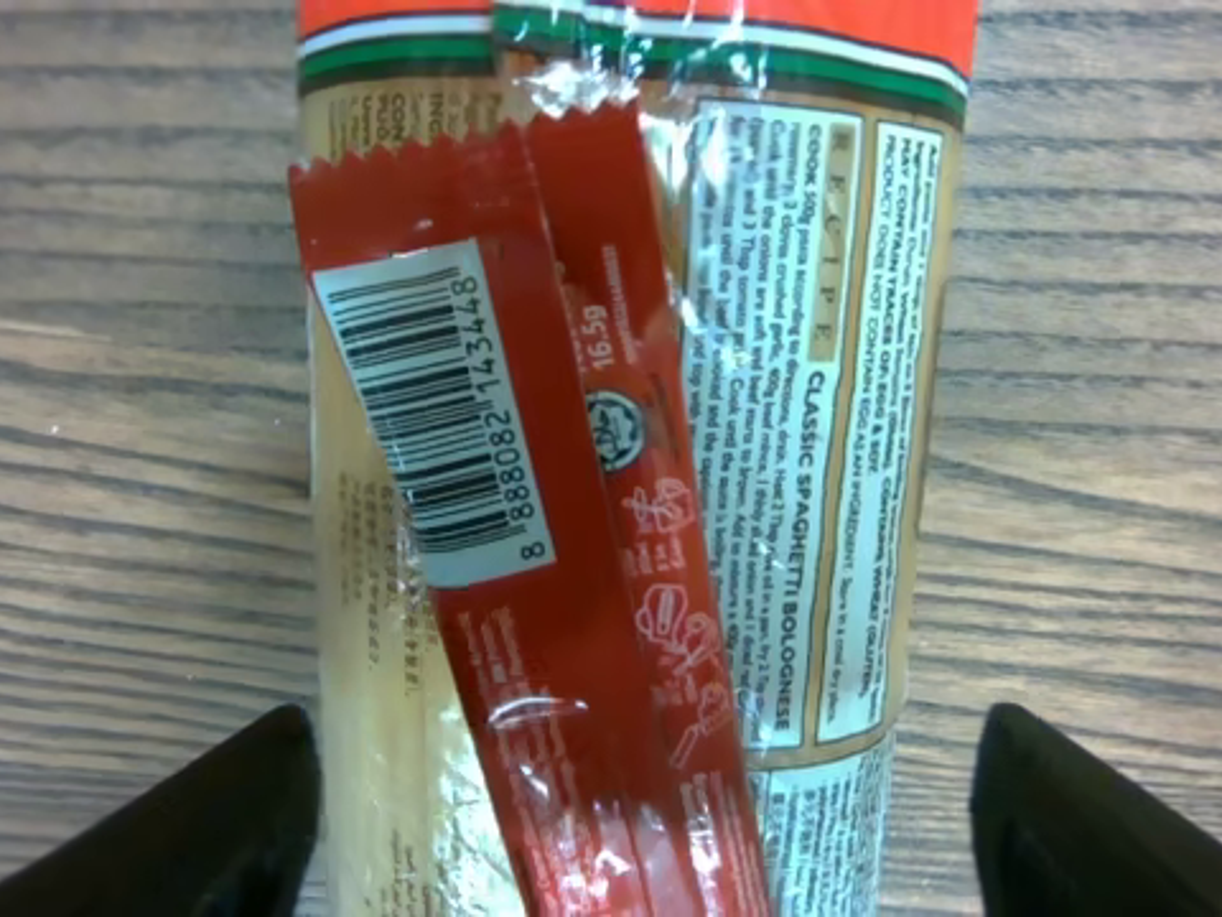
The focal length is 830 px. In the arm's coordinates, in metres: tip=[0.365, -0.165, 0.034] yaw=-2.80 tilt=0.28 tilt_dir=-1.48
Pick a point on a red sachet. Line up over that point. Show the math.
Red sachet: pixel (584, 666)
Going straight down, the gripper lands at: (626, 753)
Error right in the picture ≈ -0.005 m
Error up in the picture ≈ 0.011 m
Picture right, in the arm's axes = (cos(yaw), sin(yaw)) = (cos(-2.80), sin(-2.80)) = (-0.942, -0.335)
Picture up, in the arm's axes = (-sin(yaw), cos(yaw)) = (0.335, -0.942)
Move = error right × picture right + error up × picture up = -0.005 × (-0.942, -0.335) + 0.011 × (0.335, -0.942) = (0.008, -0.009) m
Target = tip + move = (0.365, -0.165) + (0.008, -0.009) = (0.373, -0.174) m
Distance to move = √(0.008² + (-0.009)²) = 0.012 m
Already lined up (within 0.02 m)? 0.012 < 0.02, so yes
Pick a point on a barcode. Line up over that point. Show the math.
Barcode: pixel (416, 411)
Going straight down, the gripper lands at: (626, 753)
Error right in the picture ≈ -0.022 m
Error up in the picture ≈ 0.040 m
Picture right, in the arm's axes = (cos(yaw), sin(yaw)) = (cos(-2.80), sin(-2.80)) = (-0.942, -0.335)
Picture up, in the arm's axes = (-sin(yaw), cos(yaw)) = (0.335, -0.942)
Move = error right × picture right + error up × picture up = -0.022 × (-0.942, -0.335) + 0.040 × (0.335, -0.942) = (0.034, -0.030) m
Target = tip + move = (0.365, -0.165) + (0.034, -0.030) = (0.399, -0.195) m
Distance to move = √(0.034² + (-0.030)²) = 0.045 m
Already lined up (within 0.02 m)? 0.045 ≥ 0.02, so no
